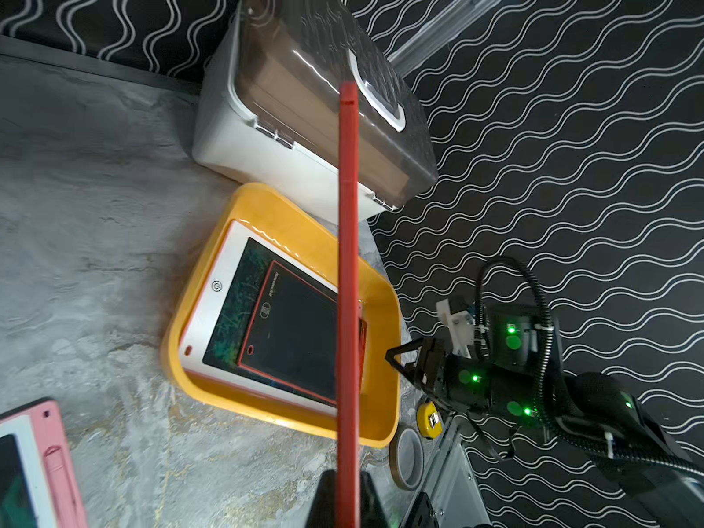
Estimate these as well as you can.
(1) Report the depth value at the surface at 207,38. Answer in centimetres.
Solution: 36.5
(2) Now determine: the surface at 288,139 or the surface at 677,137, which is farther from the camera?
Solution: surface at 677,137
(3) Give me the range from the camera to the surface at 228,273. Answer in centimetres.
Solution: 36.8
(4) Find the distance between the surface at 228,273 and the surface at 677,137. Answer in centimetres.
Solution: 65.9
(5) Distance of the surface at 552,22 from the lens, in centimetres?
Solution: 48.6
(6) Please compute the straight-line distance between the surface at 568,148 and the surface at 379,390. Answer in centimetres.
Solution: 50.7
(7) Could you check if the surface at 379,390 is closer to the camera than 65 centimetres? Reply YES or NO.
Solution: YES.
